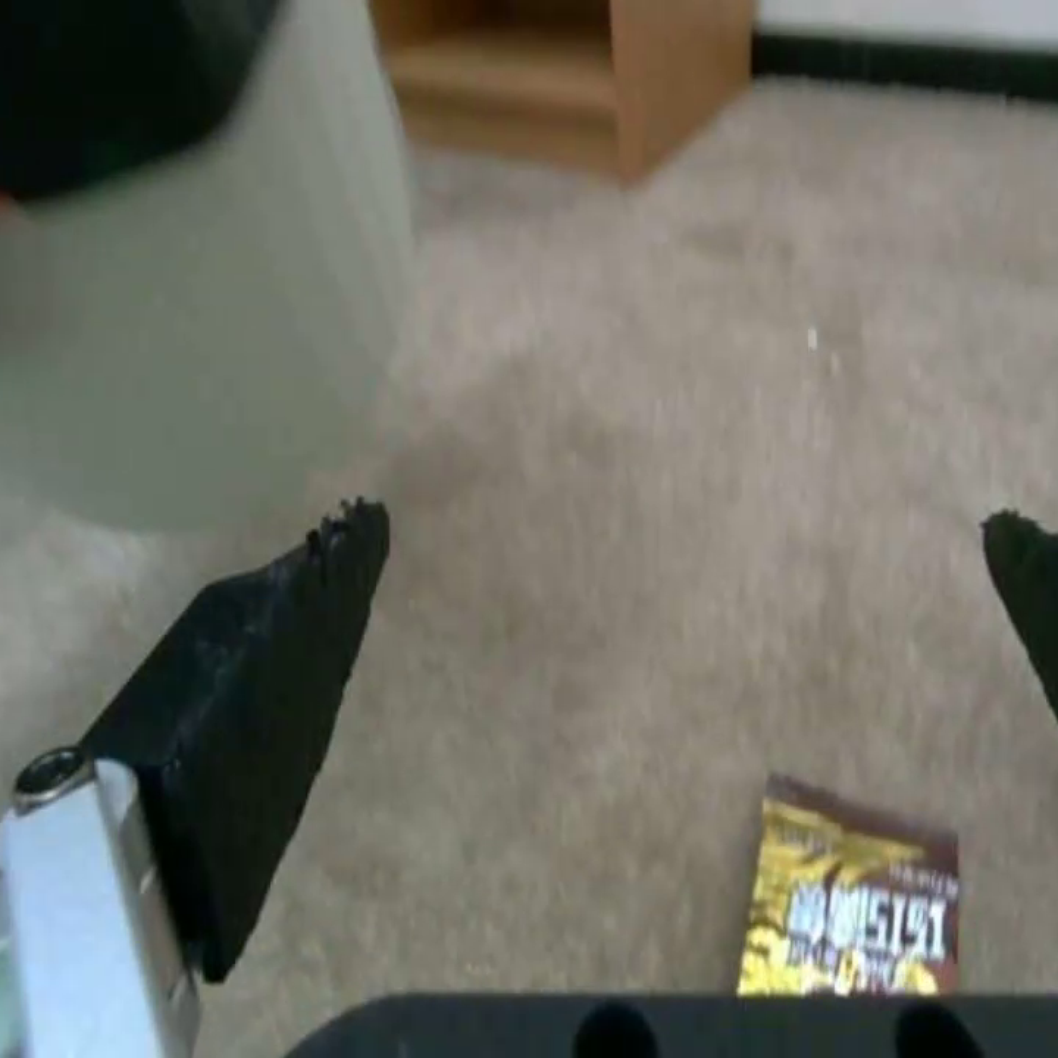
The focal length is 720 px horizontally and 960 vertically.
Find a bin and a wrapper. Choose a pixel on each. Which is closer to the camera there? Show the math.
Bin: at (168, 296), depth ≈ 19.6 cm
Wrapper: at (853, 913), depth ≈ 27.1 cm
Comparison: 19.6 < 27.1
Closer: bin
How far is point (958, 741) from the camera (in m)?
0.321
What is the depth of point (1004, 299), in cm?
55.2
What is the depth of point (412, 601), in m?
0.406
